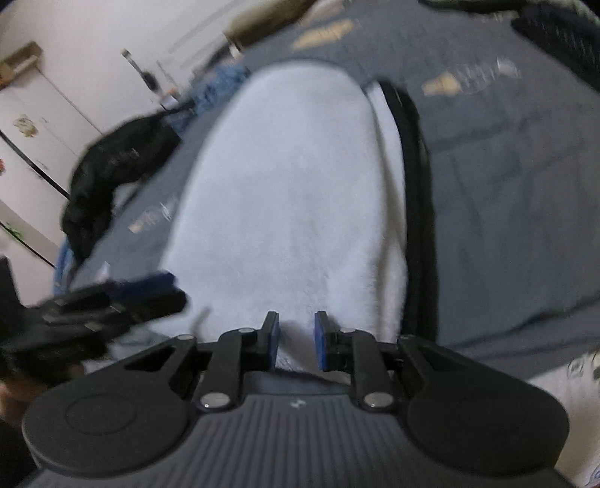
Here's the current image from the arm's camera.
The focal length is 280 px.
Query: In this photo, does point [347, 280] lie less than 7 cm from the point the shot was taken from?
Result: no
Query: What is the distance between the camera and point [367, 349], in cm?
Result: roughly 8.3 cm
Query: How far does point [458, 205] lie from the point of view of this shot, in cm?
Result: roughly 17.6 cm
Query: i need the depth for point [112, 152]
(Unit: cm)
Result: roughly 57.7 cm
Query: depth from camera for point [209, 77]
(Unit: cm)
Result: roughly 118.3 cm
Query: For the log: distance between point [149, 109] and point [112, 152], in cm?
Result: roughly 163.9 cm
